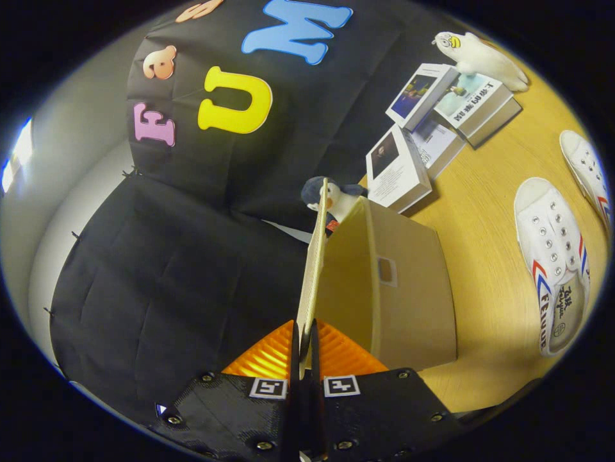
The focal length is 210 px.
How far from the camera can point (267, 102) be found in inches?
24.90

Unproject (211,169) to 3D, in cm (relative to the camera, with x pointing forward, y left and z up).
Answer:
(93.4, 47.6, 35.9)

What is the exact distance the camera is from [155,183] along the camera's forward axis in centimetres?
100.1

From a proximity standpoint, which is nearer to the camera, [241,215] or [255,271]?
[255,271]

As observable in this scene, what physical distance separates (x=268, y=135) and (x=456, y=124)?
701 mm

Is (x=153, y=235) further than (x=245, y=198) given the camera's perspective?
No

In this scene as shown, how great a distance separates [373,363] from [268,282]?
0.90m

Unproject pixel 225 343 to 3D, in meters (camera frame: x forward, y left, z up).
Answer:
(0.691, 0.335, -0.521)

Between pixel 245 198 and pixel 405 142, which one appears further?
pixel 245 198

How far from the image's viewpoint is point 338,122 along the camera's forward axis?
0.68 metres

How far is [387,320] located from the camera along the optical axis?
179 mm

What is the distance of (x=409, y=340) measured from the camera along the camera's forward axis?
0.573 feet

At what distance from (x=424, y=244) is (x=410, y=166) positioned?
189 mm

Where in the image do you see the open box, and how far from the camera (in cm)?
(401, 289), 21.3 cm

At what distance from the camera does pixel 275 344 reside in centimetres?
10.3

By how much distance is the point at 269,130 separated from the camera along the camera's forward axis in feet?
2.43

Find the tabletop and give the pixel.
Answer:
(484, 192)

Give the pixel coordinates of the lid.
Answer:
(313,256)

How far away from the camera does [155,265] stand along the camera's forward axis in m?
0.76

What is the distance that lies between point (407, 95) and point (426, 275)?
485mm
